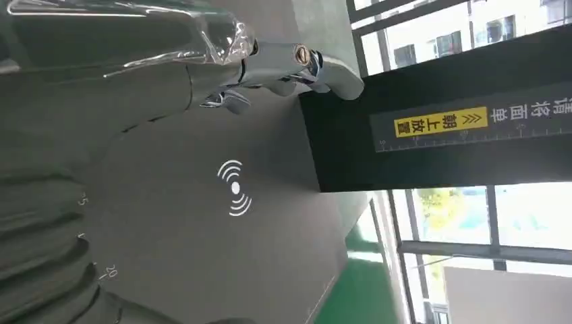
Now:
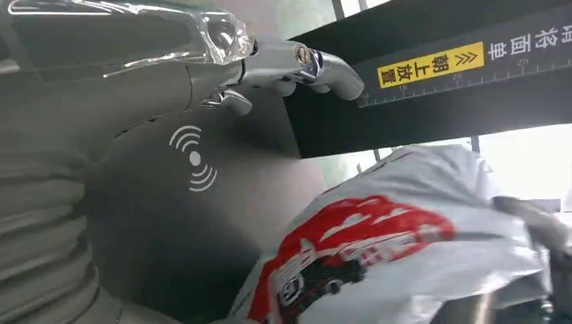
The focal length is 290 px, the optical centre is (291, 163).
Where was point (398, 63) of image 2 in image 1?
[413, 118]
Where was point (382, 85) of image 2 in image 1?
[398, 134]
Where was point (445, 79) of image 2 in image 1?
[453, 135]
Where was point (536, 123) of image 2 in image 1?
[533, 179]
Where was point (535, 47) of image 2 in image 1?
[531, 115]
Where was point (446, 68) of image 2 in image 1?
[454, 125]
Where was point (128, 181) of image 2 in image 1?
[187, 205]
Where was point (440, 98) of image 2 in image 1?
[448, 150]
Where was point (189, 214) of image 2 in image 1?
[227, 235]
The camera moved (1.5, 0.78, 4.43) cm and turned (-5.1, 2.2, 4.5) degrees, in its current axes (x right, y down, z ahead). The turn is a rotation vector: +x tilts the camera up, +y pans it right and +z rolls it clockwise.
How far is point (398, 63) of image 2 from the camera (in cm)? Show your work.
Same point in image 1: (413, 118)
Lens distortion: small
With the camera's turn undone = (413, 118) rotated by (5.1, -2.2, -4.5) degrees = (397, 83)
Shift in y = 83 - 63 = 20 px
Pixels from centre = 83 - 163 = -80 px
Depth = (focal length · move down - pixels from centre · move ahead) / shift = (290 · 0.78 - (-80) · 4.43) / 20 = (226.2 - (-354.4)) / 20 = 580.6 / 20 = 29.0 cm
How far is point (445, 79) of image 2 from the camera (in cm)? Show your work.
Same point in image 1: (453, 135)
Lens distortion: small
With the camera's turn undone = (453, 135) rotated by (5.1, -2.2, -4.5) degrees = (437, 97)
Shift in y = 97 - 79 = 18 px
Pixels from centre = 97 - 163 = -66 px
Depth = (focal length · move down - pixels from centre · move ahead) / shift = (290 · 0.78 - (-66) · 4.43) / 18 = (226.2 - (-292.38)) / 18 = 518.58 / 18 = 28.8 cm
